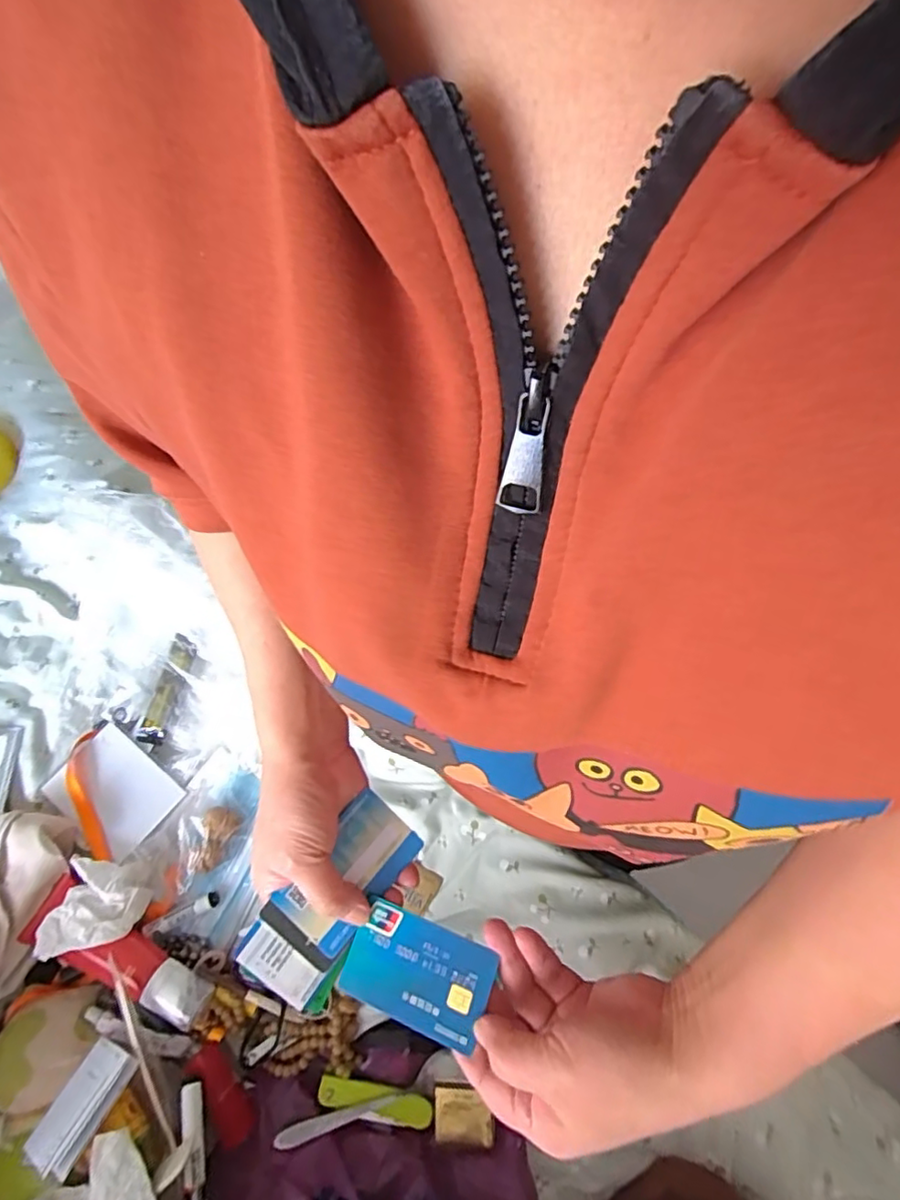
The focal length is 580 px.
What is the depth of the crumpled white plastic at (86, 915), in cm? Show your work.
Edge pixels: (33, 955), (152, 891)
True size ≈ 12.7 cm
Apparent size = sqrt((152 - 33)^2 + (955 - 891)^2) = 135 px
Distance = focal length * true size / apparent size = 580 * 12.7 / 135 = 54.6 cm
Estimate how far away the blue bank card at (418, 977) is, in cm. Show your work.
Edge pixels: (350, 943), (487, 1007)
True size ≈ 8.9 cm
Apparent size = sqrt((487 - 350)^2 + (1007 - 943)^2) = 151 px
Distance = focal length * true size / apparent size = 580 * 8.9 / 151 = 34.2 cm
